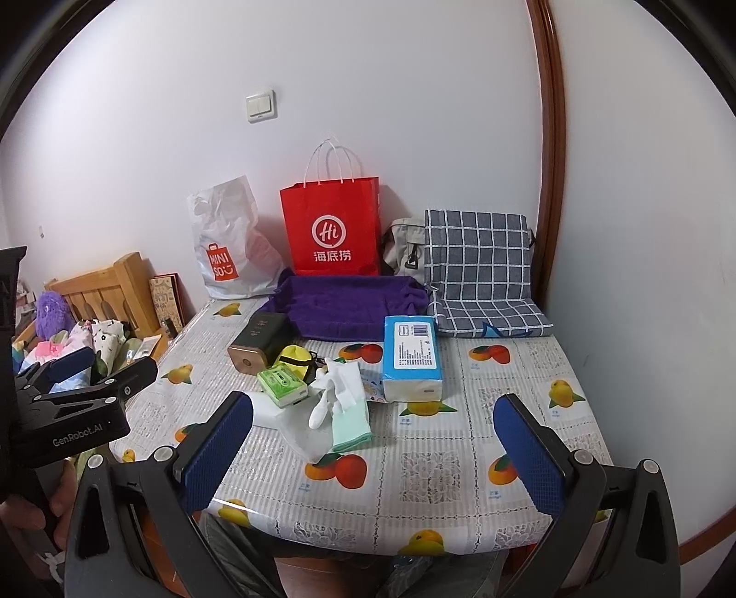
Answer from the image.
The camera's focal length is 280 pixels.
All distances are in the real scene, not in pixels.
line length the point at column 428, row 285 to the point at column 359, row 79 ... 576 millimeters.
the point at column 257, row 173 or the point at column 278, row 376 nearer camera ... The point at column 278, row 376.
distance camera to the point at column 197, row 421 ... 393 millimeters.
